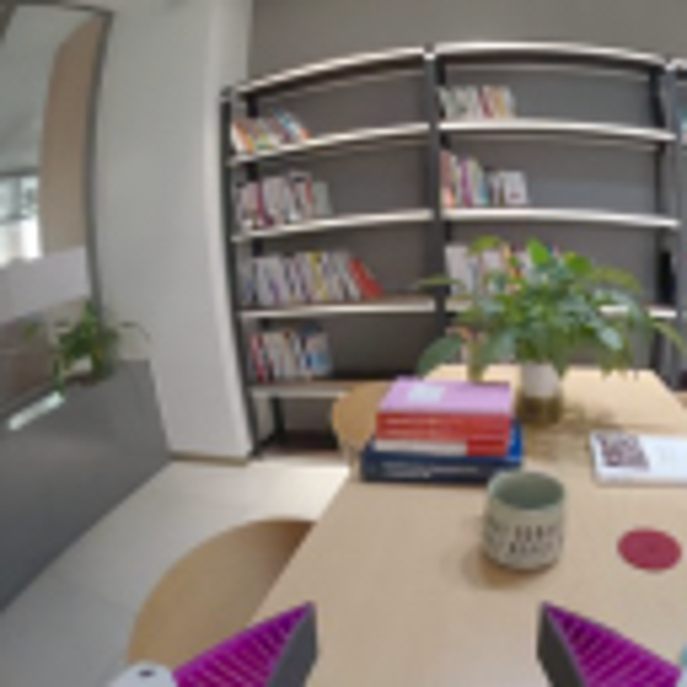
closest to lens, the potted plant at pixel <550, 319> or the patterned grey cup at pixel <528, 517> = patterned grey cup
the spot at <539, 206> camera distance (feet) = 7
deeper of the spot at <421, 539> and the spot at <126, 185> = spot at <126, 185>
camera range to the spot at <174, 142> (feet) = 7
